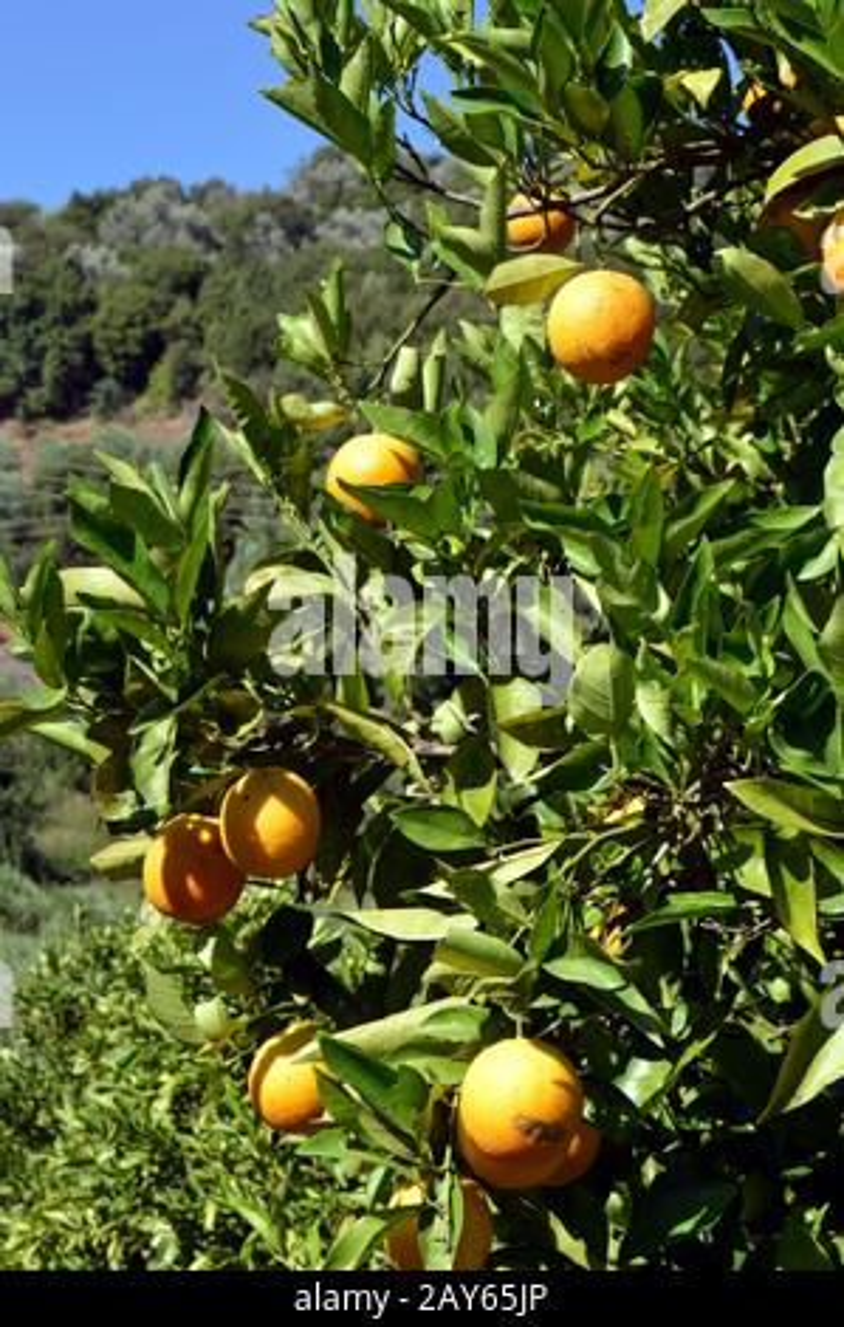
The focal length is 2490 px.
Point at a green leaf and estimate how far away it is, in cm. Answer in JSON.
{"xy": [416, 1031], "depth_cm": 142.4}
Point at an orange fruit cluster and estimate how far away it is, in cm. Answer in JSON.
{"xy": [232, 845], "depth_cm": 147.9}
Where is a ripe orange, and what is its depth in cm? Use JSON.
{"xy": [517, 1111], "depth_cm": 133.7}
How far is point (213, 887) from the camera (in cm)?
152.9
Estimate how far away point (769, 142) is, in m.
1.60
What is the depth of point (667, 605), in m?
1.37
